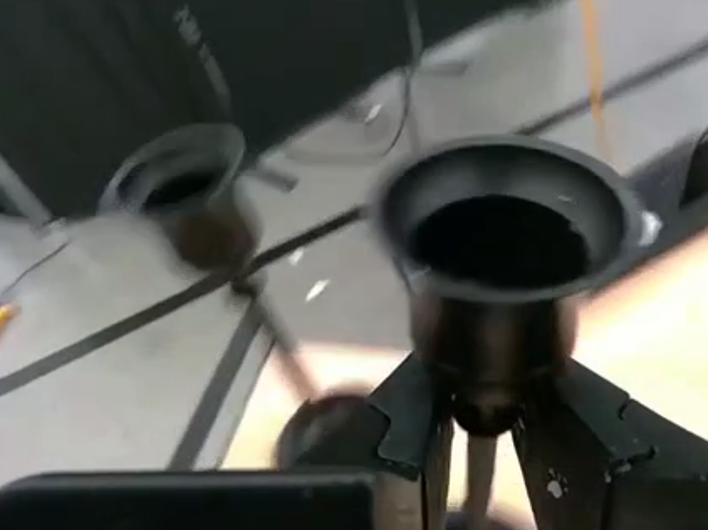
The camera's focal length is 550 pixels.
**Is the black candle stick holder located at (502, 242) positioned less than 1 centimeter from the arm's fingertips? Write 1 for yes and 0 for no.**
0

